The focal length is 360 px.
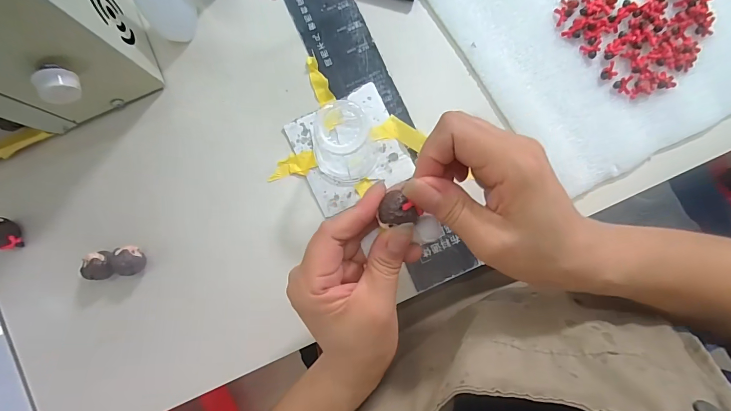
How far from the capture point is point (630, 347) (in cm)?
19.2

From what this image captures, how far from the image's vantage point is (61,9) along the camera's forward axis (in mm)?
219

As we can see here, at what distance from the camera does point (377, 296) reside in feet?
0.673

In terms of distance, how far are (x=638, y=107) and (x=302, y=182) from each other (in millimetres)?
299

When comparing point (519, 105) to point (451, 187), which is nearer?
point (451, 187)

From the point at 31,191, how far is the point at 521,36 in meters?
0.464

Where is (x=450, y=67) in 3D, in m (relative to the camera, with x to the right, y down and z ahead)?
(0.076, -0.124, 0.319)

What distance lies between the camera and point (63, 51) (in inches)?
9.94

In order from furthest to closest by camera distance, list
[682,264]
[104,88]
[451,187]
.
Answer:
[104,88] > [682,264] > [451,187]

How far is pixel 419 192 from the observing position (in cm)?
18.9

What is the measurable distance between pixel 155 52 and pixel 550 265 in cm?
36.7

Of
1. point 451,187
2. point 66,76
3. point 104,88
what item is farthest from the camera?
point 104,88

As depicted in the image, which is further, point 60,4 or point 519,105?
point 519,105

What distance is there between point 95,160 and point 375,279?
291 millimetres

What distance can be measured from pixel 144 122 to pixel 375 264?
0.869 feet

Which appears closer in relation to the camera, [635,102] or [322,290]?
[322,290]

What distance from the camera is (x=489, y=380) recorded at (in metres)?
0.174

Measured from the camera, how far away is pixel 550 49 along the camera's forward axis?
0.311 meters

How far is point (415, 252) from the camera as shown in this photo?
22.0 centimetres

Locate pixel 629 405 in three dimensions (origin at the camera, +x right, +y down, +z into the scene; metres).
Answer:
(0.120, 0.091, 0.162)

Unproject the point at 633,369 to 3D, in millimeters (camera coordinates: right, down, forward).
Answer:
(134, 82, 177)

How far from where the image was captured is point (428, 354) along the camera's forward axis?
26.2 cm

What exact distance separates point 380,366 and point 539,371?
0.285ft
